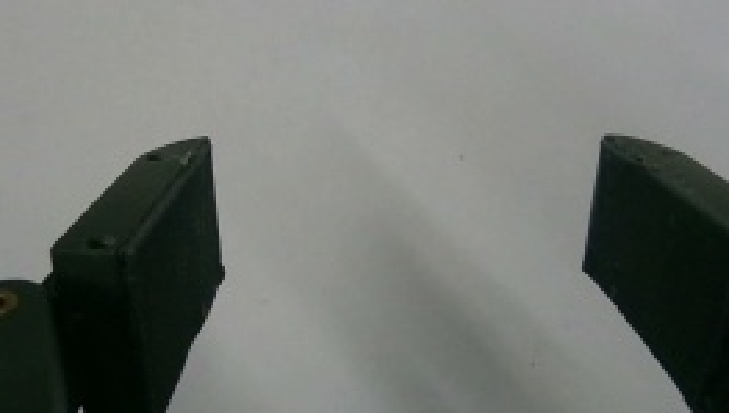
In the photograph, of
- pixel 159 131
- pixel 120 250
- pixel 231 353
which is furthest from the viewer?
pixel 159 131

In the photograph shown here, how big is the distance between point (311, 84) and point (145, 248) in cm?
11.6

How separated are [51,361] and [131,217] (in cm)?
2.2

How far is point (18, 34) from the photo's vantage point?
196mm

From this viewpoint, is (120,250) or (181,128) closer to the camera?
(120,250)

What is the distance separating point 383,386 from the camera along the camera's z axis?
145 millimetres

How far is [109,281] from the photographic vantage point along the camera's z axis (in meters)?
0.072

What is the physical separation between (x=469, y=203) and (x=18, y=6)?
164 millimetres

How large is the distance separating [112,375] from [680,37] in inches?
7.34

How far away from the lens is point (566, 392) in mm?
143

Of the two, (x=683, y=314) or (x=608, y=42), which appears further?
(x=608, y=42)

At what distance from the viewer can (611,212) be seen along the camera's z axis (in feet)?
0.318

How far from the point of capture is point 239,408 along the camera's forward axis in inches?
5.66

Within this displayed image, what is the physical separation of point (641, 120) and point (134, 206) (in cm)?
14.7

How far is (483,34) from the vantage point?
18.9 centimetres

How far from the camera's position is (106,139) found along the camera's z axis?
0.177m

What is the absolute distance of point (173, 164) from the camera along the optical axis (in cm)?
9.4

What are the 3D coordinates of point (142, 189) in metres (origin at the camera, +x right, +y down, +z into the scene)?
(-0.032, -0.002, 0.086)

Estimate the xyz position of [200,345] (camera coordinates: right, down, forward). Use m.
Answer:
(-0.041, 0.034, 0.151)

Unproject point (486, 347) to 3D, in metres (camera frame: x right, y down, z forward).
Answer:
(0.030, 0.034, 0.148)

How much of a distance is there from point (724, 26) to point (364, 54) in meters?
0.114

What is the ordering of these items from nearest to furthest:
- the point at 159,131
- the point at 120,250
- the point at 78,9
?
the point at 120,250, the point at 159,131, the point at 78,9

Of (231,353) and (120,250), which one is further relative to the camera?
(231,353)
